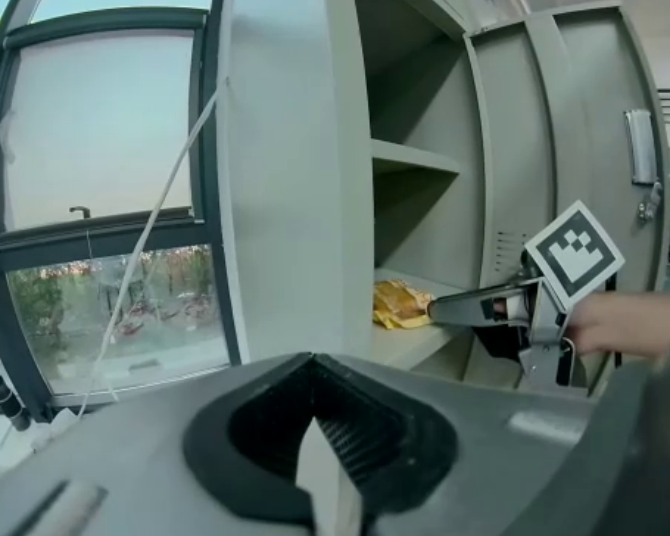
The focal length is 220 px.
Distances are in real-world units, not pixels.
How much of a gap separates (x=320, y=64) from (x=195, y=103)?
767mm

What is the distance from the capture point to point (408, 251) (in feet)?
1.461

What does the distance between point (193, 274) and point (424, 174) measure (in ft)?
2.838

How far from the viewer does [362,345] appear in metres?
0.171

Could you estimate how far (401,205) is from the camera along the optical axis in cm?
43.6

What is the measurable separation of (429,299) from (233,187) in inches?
16.46

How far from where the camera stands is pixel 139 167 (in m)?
0.528

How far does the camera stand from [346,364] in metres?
0.101

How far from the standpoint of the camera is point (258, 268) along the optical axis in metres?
0.328

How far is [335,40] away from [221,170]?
57.5 centimetres

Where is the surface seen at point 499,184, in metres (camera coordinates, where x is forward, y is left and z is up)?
(0.273, -0.241, 0.113)

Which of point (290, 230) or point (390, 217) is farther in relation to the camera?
point (390, 217)

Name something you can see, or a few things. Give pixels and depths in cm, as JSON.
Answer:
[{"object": "packet", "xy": [399, 302], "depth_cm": 27.3}]

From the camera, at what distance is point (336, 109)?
0.118m

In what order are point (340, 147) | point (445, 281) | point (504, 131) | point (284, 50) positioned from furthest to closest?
point (445, 281) → point (504, 131) → point (284, 50) → point (340, 147)

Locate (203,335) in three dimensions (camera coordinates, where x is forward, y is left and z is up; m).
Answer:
(0.890, 0.581, -0.316)

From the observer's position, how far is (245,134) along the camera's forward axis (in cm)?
29.7
